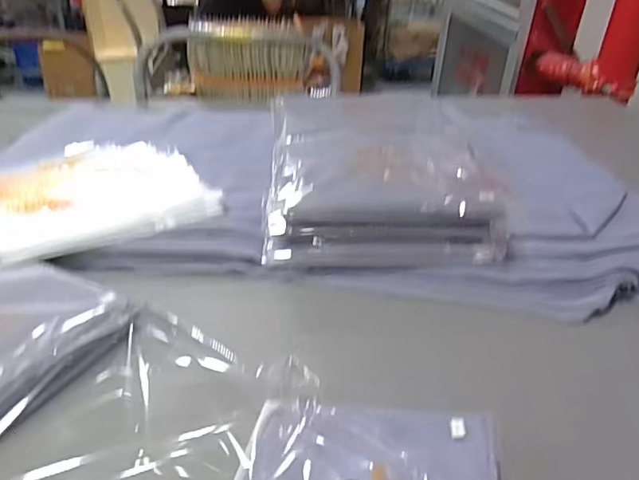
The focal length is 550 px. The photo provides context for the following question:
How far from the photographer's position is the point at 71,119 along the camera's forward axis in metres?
1.06

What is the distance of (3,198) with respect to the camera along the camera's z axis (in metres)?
0.78

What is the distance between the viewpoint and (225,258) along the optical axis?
736 millimetres

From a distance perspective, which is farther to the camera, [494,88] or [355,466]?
[494,88]

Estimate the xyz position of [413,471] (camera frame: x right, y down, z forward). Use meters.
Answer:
(0.071, 0.175, 0.412)

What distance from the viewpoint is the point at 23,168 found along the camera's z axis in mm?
868

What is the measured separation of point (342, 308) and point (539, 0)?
1384 millimetres

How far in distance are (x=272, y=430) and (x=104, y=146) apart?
0.69m

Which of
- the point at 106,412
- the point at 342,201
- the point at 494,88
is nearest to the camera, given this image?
the point at 106,412

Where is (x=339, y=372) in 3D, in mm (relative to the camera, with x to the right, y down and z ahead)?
(26, 179, 737)

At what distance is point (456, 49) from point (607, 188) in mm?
1488

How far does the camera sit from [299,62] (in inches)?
53.64

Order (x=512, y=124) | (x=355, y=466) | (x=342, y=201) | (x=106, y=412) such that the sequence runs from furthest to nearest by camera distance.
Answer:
(x=512, y=124)
(x=342, y=201)
(x=106, y=412)
(x=355, y=466)

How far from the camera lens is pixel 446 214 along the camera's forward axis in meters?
0.69

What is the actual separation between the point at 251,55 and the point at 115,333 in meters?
0.91

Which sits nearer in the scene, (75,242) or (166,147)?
(75,242)

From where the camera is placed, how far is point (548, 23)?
5.505ft

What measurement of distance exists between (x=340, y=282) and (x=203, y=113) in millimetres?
595

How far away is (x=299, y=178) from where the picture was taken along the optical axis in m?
0.73

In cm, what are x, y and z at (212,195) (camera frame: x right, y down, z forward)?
(-15.7, -6.5, 79.7)

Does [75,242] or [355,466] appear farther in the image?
[75,242]

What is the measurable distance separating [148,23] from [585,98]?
189.5 centimetres

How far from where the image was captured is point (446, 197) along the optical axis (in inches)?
27.19
